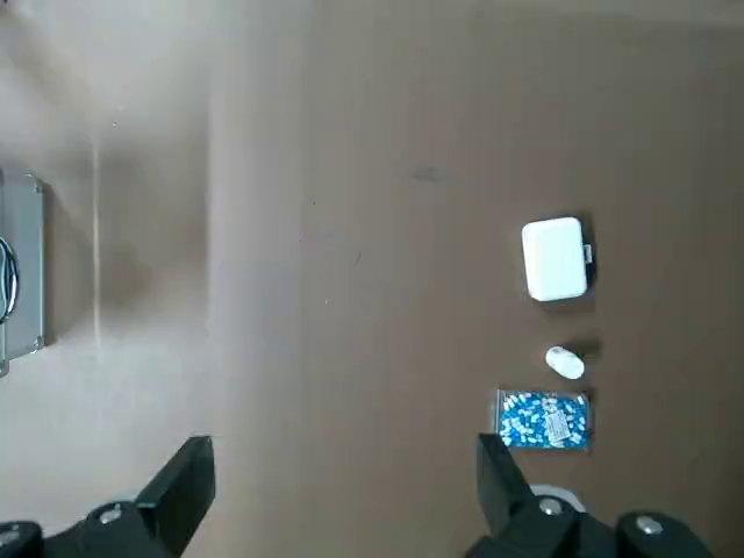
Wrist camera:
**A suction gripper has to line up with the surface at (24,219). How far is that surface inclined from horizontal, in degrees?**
roughly 88 deg

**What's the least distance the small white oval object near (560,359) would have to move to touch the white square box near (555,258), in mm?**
roughly 70 mm

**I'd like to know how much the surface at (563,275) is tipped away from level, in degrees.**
roughly 3 deg

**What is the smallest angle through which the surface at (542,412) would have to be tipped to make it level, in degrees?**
roughly 3 deg

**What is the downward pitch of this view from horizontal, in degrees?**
roughly 85 deg

